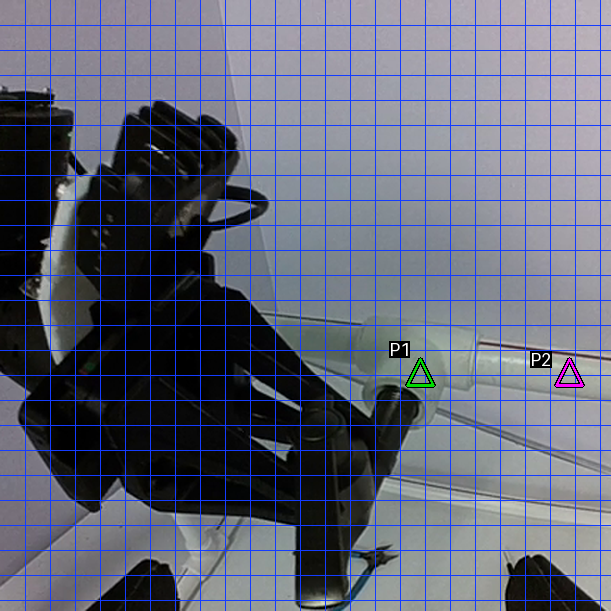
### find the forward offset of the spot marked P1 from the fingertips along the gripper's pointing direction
Approximately 5.6 in.

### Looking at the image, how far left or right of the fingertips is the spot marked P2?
From here, 4.5 in right.

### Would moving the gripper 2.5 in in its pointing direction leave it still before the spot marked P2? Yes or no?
Yes

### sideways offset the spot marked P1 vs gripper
Approximately 1.5 in right.

